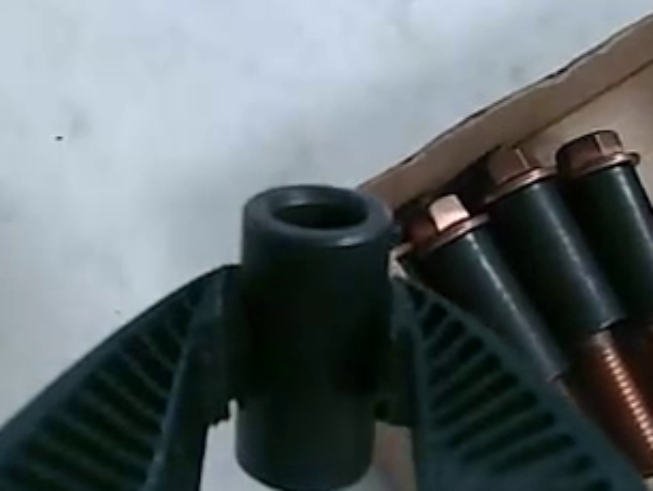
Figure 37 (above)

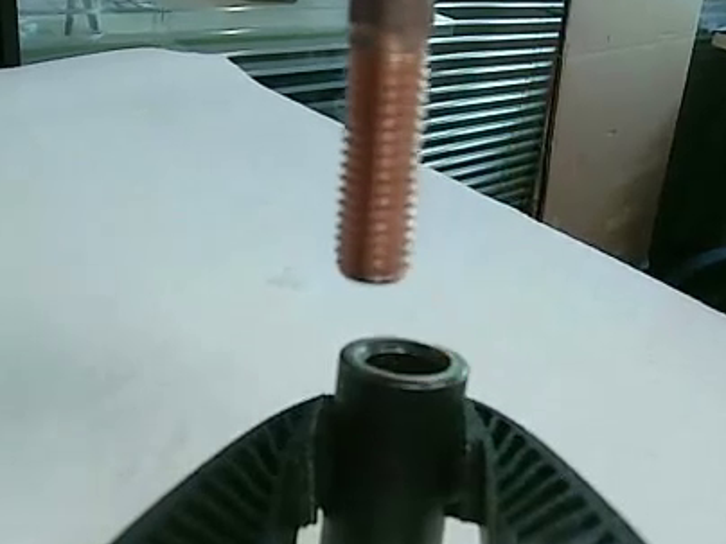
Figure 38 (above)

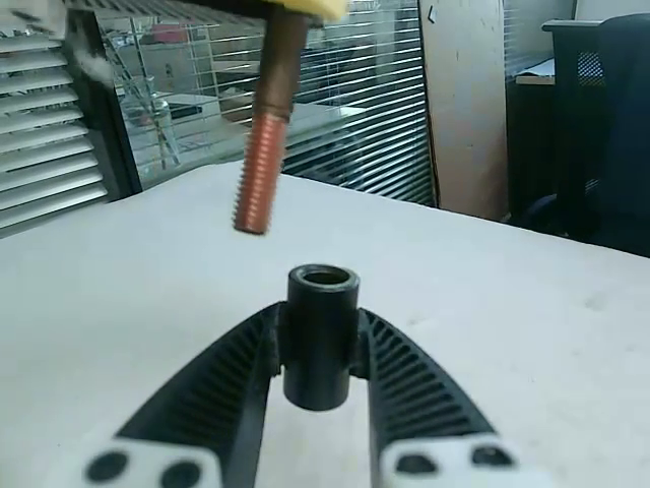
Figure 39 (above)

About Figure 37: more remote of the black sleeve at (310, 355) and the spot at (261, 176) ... spot at (261, 176)
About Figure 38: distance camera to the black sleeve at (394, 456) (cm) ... 12.2
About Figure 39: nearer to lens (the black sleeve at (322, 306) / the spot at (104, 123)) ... black sleeve at (322, 306)
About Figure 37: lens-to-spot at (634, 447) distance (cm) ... 20.0
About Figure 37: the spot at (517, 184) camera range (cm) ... 20.2
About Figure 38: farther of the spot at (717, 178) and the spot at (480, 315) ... spot at (717, 178)
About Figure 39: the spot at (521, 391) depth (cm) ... 29.1
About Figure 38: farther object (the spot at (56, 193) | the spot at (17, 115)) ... spot at (17, 115)
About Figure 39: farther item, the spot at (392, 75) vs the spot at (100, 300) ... spot at (392, 75)
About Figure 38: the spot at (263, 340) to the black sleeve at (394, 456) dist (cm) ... 26.5
